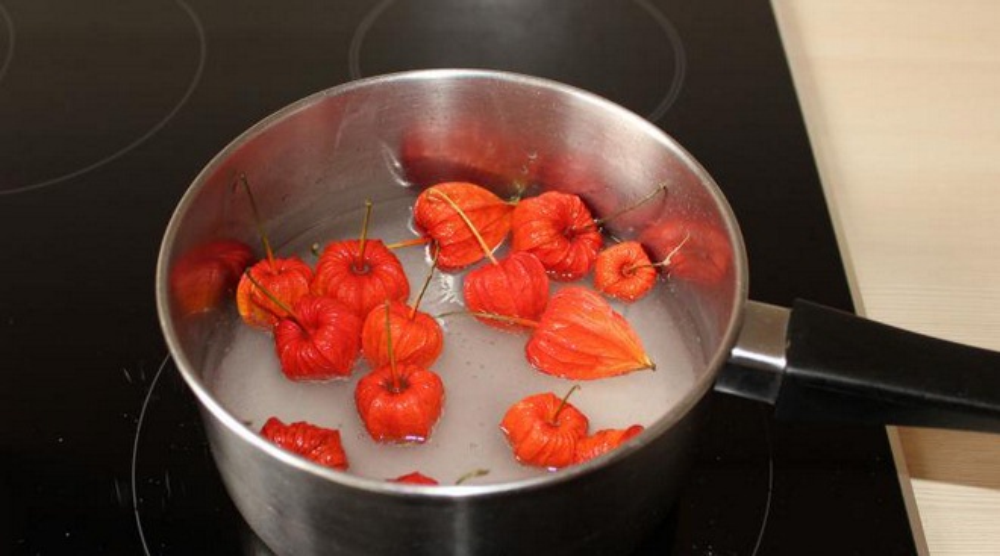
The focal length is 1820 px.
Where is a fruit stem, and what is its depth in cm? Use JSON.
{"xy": [491, 315], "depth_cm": 60.7}
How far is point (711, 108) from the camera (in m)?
0.712
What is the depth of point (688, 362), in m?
0.625
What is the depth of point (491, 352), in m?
0.620
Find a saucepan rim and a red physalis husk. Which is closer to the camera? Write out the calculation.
Saucepan rim: pixel (488, 487), depth: about 48.9 cm
Red physalis husk: pixel (585, 338), depth: about 60.3 cm
Compare the depths: 48.9 < 60.3
Answer: saucepan rim
